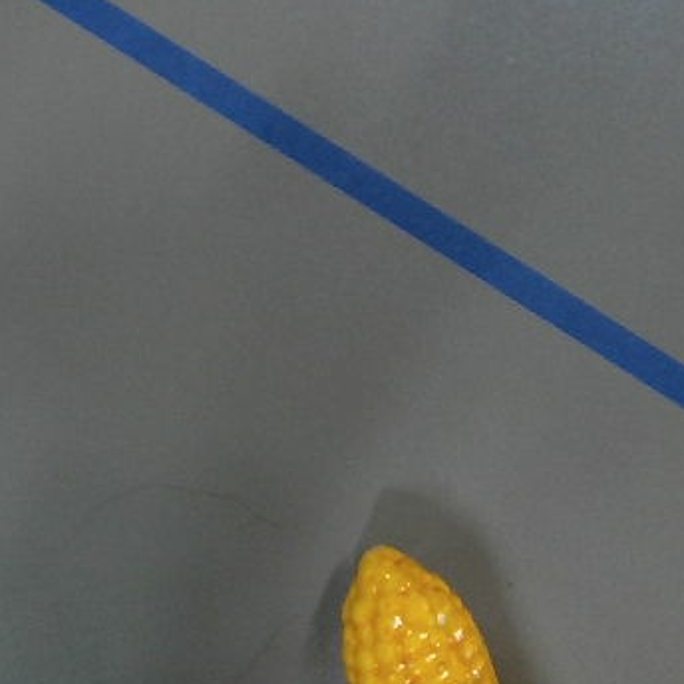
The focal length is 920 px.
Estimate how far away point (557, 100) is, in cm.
24.7
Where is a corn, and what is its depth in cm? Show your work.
Location: (420, 635)
Edge pixels: (342, 619), (474, 619)
Span in pixels = 474 − 342 = 132 px
Real span ≈ 3.2 cm
Distance from the camera = focal length × real span ÷ span in pixels = 920 × 3.2 ÷ 132 = 22.3 cm
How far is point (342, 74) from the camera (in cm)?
24.9
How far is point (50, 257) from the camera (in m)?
0.252
